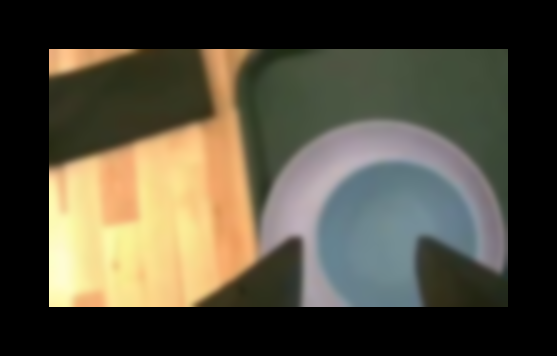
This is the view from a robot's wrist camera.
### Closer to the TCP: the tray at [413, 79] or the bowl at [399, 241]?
bowl

